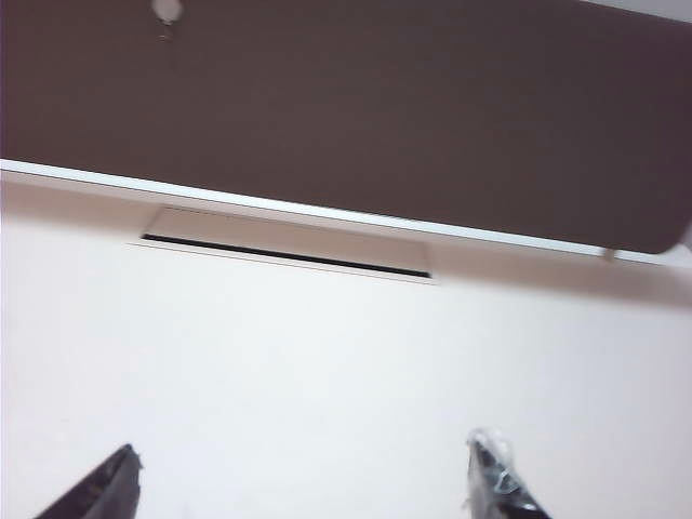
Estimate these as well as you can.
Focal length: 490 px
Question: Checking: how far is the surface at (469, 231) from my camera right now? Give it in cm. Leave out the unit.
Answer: 76.5

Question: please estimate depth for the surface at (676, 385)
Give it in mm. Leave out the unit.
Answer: 546

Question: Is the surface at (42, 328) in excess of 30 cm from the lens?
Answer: yes

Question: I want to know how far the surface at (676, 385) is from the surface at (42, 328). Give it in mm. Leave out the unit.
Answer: 654

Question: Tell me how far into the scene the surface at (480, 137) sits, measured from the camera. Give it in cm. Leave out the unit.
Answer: 66.7

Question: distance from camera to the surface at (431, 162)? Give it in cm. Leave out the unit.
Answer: 68.5

